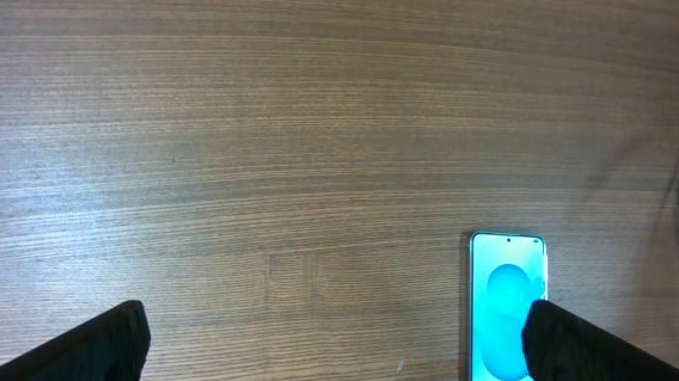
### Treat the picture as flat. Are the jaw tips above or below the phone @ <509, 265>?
below

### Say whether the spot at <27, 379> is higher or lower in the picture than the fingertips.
lower

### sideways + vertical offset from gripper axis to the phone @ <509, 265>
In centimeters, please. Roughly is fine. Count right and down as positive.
15, 14

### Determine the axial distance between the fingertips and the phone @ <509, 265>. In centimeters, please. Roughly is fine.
20

